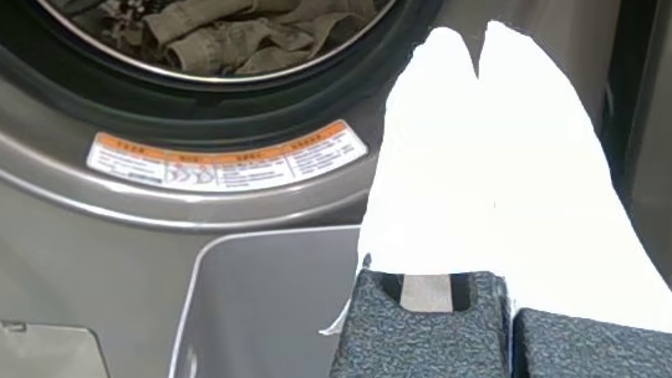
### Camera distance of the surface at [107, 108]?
69.9 cm.

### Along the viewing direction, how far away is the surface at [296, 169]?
70.4 cm.

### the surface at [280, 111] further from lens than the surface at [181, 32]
No.

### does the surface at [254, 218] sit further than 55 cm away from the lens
Yes.

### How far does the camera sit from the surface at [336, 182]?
69.6 cm.

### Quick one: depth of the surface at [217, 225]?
71.6 cm.

